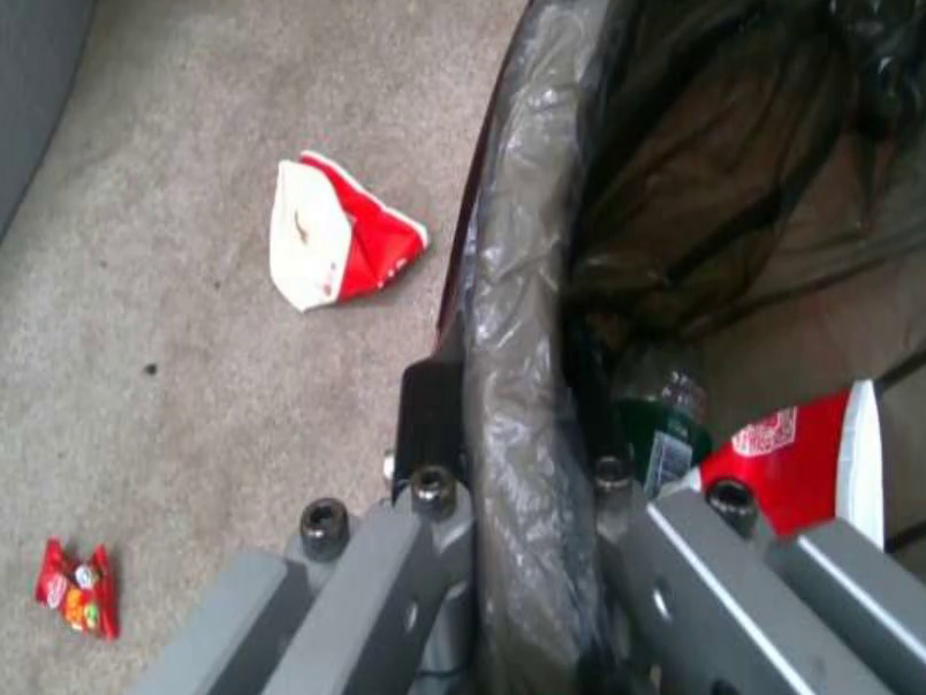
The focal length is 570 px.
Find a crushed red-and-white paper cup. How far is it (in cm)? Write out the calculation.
Position in the image: (339, 243)
Endpoints: (274, 205), (385, 285)
Apparent size = √((385 − 274)² + (285 − 205)²) = 137 px
Actual size ≈ 12.7 cm
Depth = focal length × actual size / apparent size = 570 × 12.7 / 137 = 52.8 cm
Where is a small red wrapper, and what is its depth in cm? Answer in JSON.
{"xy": [78, 589], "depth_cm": 44.7}
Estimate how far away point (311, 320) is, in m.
0.539
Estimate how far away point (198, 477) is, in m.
0.491
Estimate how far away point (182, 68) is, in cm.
69.9
